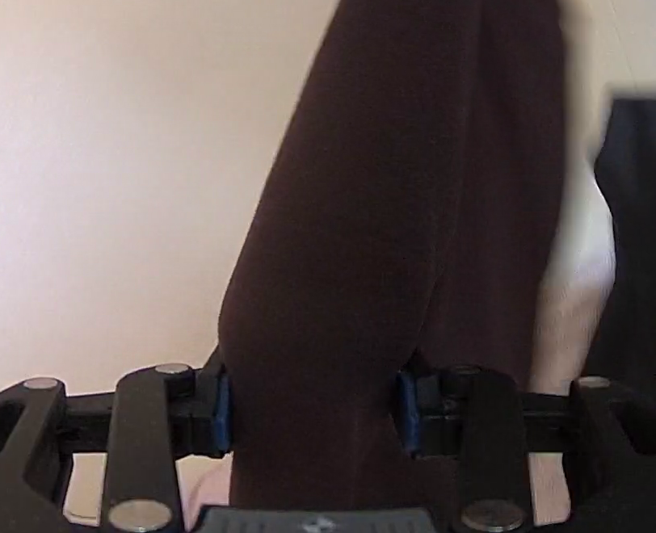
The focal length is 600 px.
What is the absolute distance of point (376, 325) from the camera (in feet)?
0.398

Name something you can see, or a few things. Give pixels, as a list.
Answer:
- dark maroon garment (392, 86)

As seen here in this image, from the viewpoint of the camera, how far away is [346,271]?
0.120 meters

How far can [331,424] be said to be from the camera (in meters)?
0.124

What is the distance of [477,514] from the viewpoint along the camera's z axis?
6.4 cm

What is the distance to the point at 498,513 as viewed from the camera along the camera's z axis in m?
0.064

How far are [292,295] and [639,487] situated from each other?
0.076 metres

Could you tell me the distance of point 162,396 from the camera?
0.322 ft

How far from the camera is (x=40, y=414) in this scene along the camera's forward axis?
0.086 m

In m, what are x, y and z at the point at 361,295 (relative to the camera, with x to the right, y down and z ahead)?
(0.007, 0.006, 0.121)

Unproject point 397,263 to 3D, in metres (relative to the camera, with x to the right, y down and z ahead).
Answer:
(0.014, -0.001, 0.121)

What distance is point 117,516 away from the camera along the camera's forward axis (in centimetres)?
6.3
